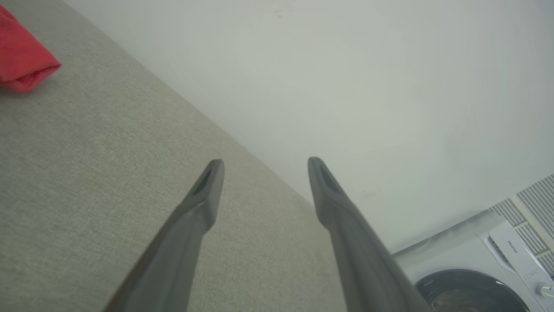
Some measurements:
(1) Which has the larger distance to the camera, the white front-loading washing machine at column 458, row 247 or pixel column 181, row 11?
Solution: The white front-loading washing machine at column 458, row 247, by depth.
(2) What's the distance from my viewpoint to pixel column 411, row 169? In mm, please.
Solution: About 834 millimeters.
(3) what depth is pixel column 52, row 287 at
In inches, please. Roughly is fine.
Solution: 5 inches.
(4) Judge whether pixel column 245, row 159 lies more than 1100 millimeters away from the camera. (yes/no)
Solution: no
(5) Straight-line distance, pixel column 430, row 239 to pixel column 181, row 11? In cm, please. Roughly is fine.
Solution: They're about 149 centimeters apart.
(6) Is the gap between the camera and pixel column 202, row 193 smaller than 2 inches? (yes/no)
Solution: no
